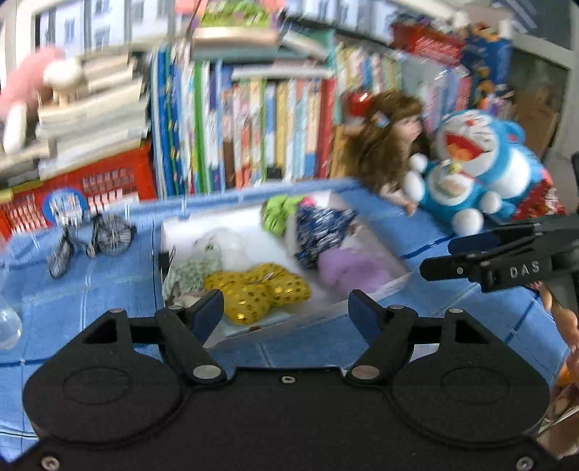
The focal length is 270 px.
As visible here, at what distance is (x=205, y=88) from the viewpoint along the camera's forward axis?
1.315 ft

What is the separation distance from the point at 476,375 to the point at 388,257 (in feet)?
1.057

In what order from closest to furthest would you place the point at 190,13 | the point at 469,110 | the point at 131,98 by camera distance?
the point at 131,98 → the point at 190,13 → the point at 469,110

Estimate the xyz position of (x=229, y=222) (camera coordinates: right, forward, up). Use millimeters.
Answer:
(-89, 407, 8)

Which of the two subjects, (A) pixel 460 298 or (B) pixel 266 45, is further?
(B) pixel 266 45

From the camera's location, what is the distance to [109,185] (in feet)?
1.258

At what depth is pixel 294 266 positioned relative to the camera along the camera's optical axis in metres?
0.364

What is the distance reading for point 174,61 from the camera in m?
0.335

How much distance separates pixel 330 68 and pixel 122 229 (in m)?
0.486

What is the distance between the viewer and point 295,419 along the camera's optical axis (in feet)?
0.147

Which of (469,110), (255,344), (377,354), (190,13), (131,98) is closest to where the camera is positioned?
(377,354)

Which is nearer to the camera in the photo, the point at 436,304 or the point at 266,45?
the point at 436,304

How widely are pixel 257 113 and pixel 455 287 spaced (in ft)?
1.495

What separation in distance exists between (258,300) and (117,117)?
0.334m

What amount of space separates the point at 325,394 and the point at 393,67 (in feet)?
2.305

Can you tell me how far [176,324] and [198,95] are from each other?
424 mm

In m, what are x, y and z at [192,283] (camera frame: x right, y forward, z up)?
(-0.101, 0.271, -0.059)

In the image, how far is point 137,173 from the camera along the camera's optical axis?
1.288 feet

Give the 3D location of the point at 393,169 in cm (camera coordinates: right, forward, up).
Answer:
(21.1, 50.1, 11.6)

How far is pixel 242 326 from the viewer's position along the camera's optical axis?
0.263 metres

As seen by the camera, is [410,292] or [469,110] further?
[469,110]

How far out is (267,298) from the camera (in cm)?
27.2

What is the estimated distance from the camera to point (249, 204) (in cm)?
44.0
